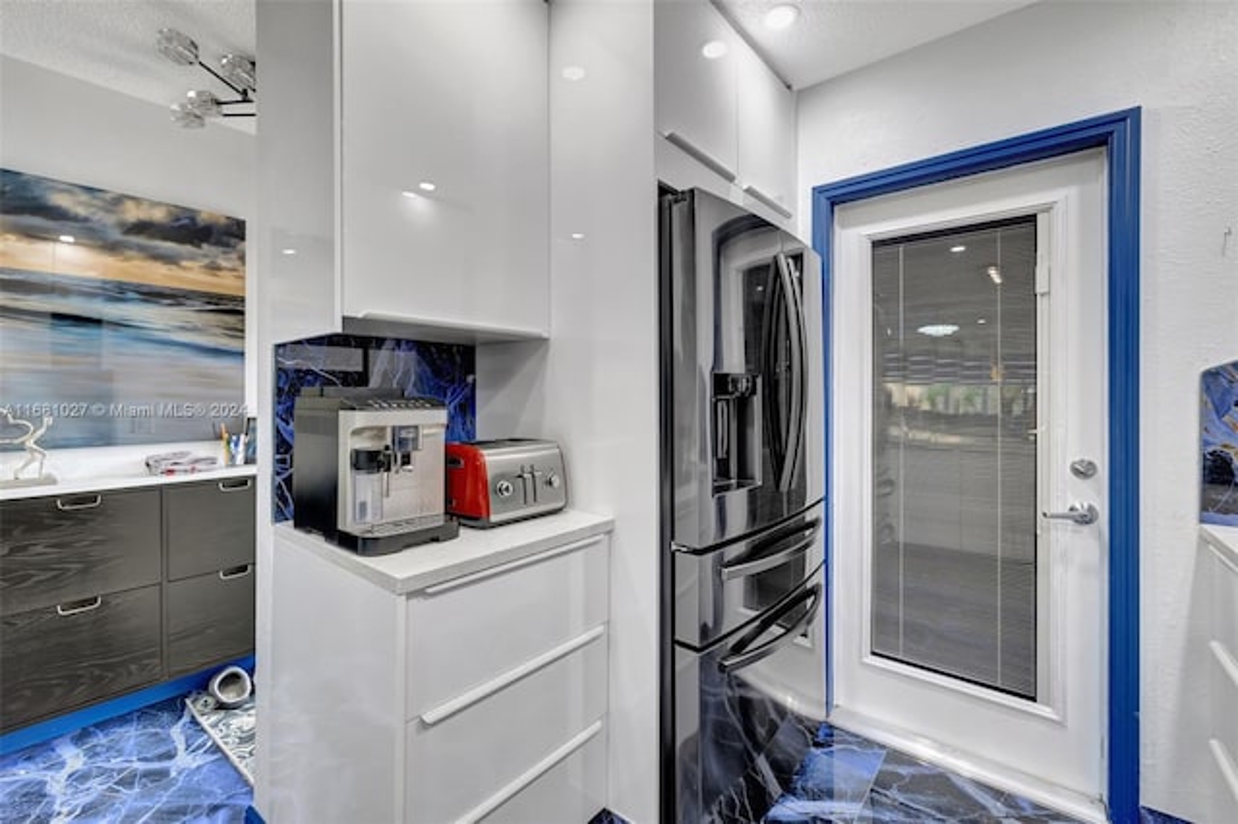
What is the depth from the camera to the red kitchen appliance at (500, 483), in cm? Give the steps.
Edge pixels: (445, 483), (567, 483)
True span across the line of sight ≈ 33.7 cm
Span in pixels = 567 - 445 = 122 px
Focal length ≈ 560 px
Distance = focal length · true span / span in pixels = 560 · 33.7 / 122 = 154.7 cm
